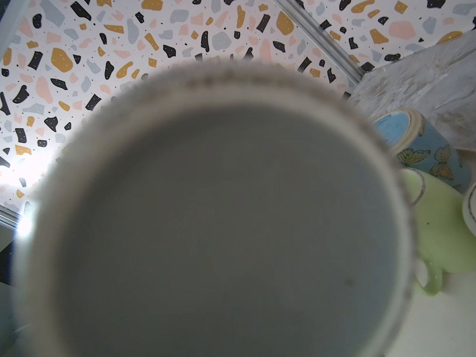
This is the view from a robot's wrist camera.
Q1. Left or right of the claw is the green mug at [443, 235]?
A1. Right, that's it.

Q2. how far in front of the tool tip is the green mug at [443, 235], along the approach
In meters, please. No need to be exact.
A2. Around 0.09 m forward.

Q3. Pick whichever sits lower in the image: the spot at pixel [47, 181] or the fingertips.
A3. In the image, the fingertips appear lower than the spot at pixel [47, 181].

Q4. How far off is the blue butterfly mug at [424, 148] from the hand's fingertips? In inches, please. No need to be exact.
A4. It's 10 in.

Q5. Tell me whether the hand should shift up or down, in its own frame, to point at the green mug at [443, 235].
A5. It's down in the gripper's frame.

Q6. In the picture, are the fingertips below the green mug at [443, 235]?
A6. Yes.

